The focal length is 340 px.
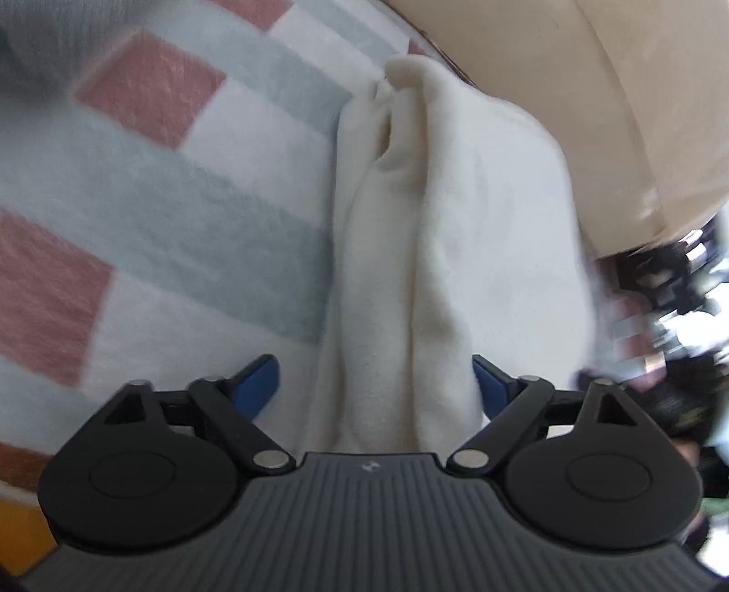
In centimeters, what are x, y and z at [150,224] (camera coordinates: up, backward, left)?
(3.0, -12.4, 9.6)

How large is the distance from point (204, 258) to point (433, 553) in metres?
0.141

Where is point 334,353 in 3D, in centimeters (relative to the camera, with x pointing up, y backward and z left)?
(-3.1, -16.7, 1.7)

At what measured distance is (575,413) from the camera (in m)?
0.082

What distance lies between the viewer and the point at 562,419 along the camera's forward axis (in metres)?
0.083

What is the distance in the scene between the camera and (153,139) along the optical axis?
129 mm

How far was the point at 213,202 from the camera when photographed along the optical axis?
14.7 cm

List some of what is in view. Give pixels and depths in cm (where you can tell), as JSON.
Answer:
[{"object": "beige sofa", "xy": [592, 91], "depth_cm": 32.2}, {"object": "white garment", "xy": [455, 237]}, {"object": "patterned rug", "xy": [136, 191], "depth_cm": 12.0}]

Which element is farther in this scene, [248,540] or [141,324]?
[141,324]

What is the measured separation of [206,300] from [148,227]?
0.043 metres

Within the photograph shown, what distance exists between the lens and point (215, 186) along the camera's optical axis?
0.491 feet

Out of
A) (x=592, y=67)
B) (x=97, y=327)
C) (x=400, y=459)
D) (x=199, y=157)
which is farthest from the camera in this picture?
(x=592, y=67)

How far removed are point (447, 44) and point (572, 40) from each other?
166mm

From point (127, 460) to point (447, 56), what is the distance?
459 millimetres

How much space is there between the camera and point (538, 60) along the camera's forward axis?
30.9 cm

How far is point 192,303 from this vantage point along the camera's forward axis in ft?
0.431

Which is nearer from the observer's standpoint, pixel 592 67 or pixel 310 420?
pixel 310 420

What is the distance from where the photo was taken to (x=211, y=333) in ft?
0.438
